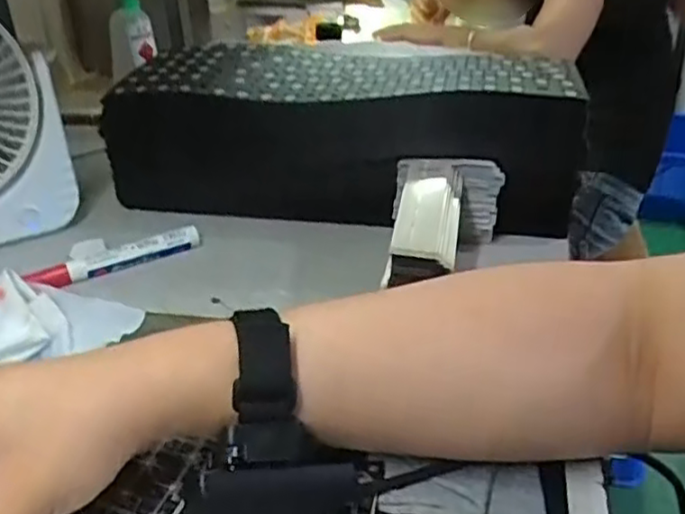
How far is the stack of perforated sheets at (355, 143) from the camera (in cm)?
56.4
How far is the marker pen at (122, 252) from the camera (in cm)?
51.2
